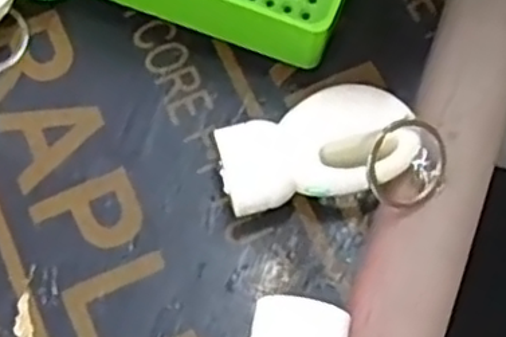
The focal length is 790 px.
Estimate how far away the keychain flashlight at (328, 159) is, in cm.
26.9
